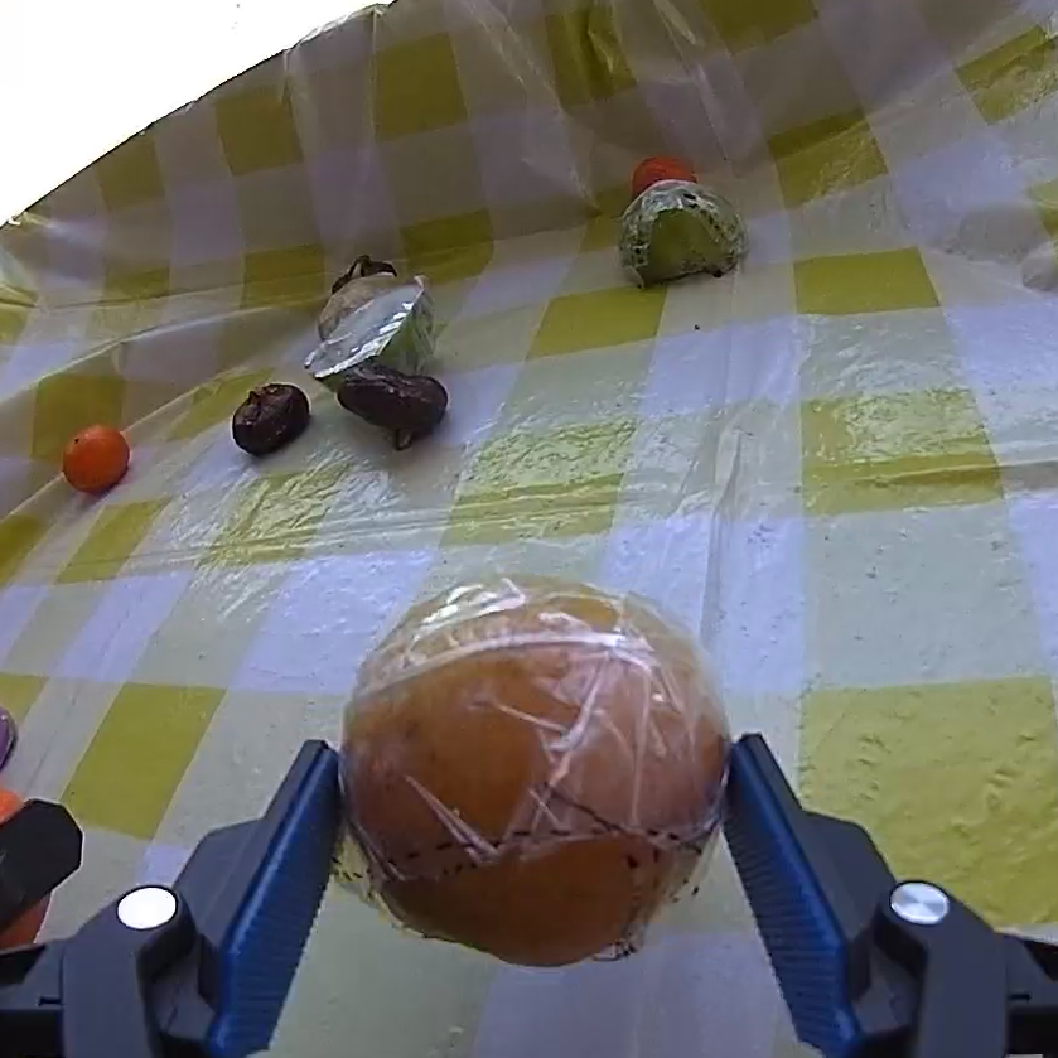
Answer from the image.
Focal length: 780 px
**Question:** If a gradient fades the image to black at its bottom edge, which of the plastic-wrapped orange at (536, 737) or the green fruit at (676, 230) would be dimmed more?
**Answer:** The plastic-wrapped orange

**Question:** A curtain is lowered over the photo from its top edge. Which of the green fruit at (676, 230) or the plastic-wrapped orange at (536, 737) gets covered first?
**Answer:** The green fruit

